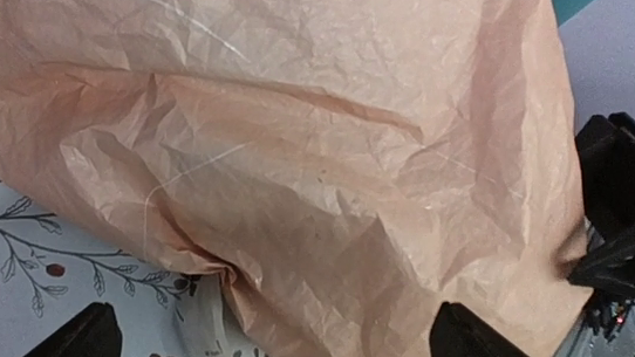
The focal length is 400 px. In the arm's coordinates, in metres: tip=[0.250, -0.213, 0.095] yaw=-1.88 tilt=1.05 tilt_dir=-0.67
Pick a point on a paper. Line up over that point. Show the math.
Paper: pixel (275, 70)
Where the gripper would land: (172, 323)
Gap right in the image ≈ -0.001 m
Gap up in the image ≈ 0.081 m
Image right, in the arm's axes = (cos(yaw), sin(yaw)) = (cos(-1.88), sin(-1.88)) = (-0.304, -0.953)
Image up, in the arm's axes = (-sin(yaw), cos(yaw)) = (0.953, -0.304)
Move = gap right × image right + gap up × image up = -0.001 × (-0.304, -0.953) + 0.081 × (0.953, -0.304) = (0.077, -0.024) m
Target = tip + move = (0.250, -0.213) + (0.077, -0.024) = (0.327, -0.237) m
Distance to move = √(0.077² + (-0.024)²) = 0.081 m
Lined up before moving (within 0.02 m)? 0.081 ≥ 0.02, so no
